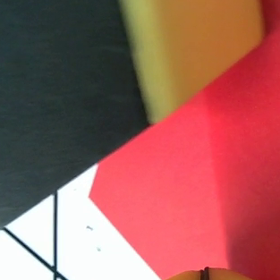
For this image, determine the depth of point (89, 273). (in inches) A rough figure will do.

6 inches.

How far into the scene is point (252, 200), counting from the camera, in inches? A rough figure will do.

4 inches.

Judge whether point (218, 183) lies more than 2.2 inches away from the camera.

Yes.

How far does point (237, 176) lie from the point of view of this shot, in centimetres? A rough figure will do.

10 centimetres.

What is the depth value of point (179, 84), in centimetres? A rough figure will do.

6 centimetres.

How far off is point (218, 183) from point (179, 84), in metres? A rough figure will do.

0.05 metres.

